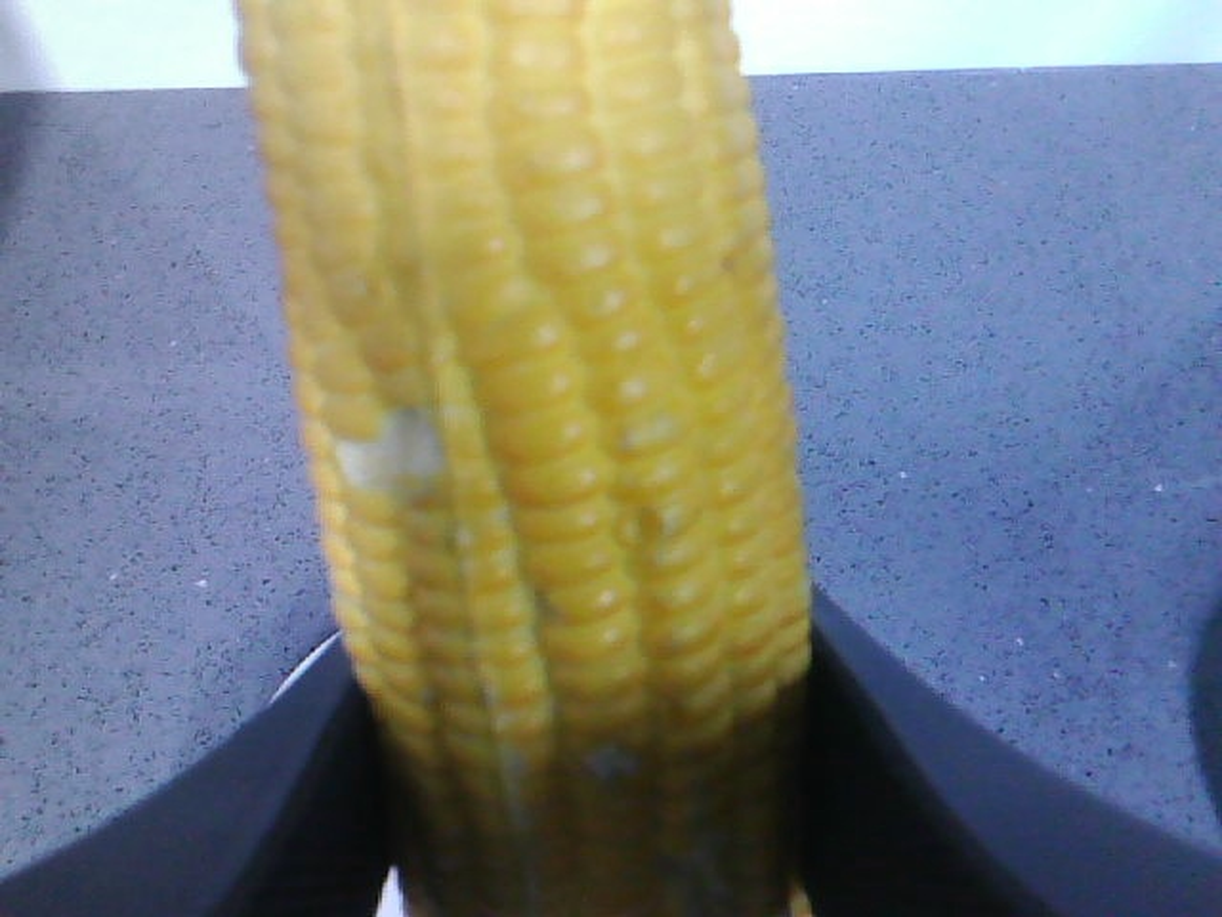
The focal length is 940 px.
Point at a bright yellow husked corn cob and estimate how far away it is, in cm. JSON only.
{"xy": [516, 186], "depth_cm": 7.7}
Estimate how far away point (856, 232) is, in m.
0.501
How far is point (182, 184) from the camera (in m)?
0.531
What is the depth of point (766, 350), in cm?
9.0
